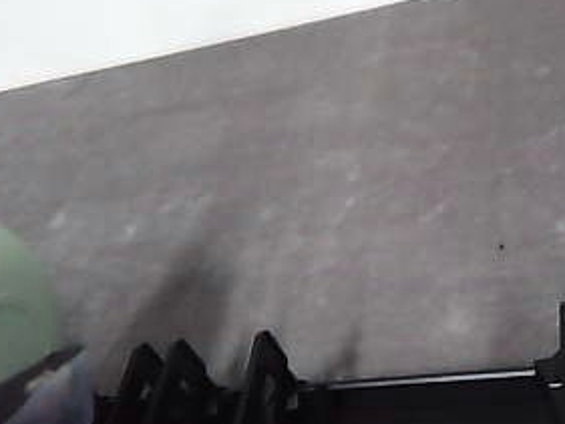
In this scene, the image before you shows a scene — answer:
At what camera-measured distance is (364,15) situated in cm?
77.4

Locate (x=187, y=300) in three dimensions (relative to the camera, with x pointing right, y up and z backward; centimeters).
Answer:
(-6.3, -6.0, -62.6)

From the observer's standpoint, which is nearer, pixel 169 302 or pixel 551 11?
pixel 169 302

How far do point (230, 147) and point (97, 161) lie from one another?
0.426 ft

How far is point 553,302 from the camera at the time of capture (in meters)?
0.499

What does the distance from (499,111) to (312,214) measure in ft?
0.491

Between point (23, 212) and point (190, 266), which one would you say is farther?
point (23, 212)

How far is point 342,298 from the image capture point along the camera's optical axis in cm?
56.9

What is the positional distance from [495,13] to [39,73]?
46.3 cm

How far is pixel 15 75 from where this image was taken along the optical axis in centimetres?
93.1

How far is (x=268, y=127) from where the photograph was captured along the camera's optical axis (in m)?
0.720

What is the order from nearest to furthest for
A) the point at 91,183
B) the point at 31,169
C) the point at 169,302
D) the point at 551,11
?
the point at 169,302
the point at 551,11
the point at 91,183
the point at 31,169

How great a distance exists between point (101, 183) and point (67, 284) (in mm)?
104

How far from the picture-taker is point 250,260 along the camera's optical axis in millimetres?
626

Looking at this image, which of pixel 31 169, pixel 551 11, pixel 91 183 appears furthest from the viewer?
pixel 31 169

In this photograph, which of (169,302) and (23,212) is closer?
(169,302)

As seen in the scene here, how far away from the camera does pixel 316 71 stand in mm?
746

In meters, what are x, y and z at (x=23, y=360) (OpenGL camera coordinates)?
(-0.138, -0.080, -0.507)

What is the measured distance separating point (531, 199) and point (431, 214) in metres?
0.066

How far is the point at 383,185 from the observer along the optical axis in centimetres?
62.1

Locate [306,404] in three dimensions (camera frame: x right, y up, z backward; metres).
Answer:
(0.014, -0.107, -0.504)

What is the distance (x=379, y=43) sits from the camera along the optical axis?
2.416 feet
